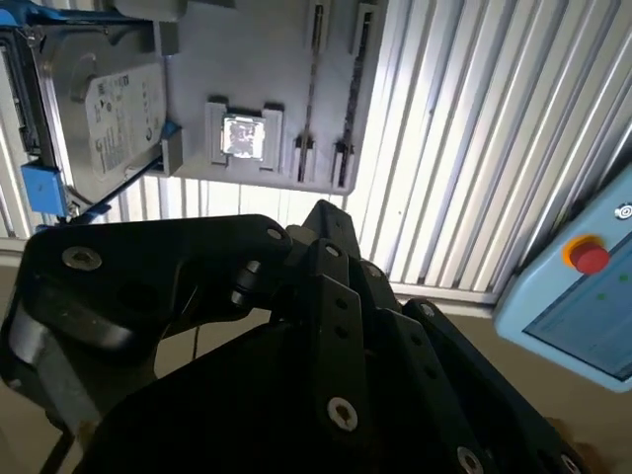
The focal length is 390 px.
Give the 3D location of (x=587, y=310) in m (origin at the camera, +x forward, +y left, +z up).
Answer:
(0.409, -0.288, -0.078)

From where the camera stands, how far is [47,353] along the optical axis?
6.6cm

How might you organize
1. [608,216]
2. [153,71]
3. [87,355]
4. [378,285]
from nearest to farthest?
[87,355] < [378,285] < [153,71] < [608,216]

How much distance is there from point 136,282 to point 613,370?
1.847 feet

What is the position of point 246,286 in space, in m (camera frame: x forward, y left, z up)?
(0.108, 0.019, -0.014)

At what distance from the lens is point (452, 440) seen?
65 mm

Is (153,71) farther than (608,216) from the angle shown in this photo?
No

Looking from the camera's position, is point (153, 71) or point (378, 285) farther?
point (153, 71)

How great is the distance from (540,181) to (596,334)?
195 millimetres

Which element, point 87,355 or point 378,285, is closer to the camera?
point 87,355

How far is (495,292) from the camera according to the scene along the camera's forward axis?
1.430 ft

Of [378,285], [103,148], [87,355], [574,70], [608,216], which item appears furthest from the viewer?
[608,216]

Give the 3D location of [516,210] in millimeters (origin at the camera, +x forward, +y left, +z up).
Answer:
(386, -200, 26)

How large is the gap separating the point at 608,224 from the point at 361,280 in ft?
1.161

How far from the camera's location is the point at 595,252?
351mm

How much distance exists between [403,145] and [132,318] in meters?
0.324

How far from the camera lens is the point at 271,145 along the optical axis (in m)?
0.340

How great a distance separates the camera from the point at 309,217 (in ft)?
0.514

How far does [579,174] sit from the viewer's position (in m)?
0.367

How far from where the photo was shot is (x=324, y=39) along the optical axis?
0.952 ft

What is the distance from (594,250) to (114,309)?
1.329 feet

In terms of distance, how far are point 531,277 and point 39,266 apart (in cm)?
41.6

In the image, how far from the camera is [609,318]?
415mm
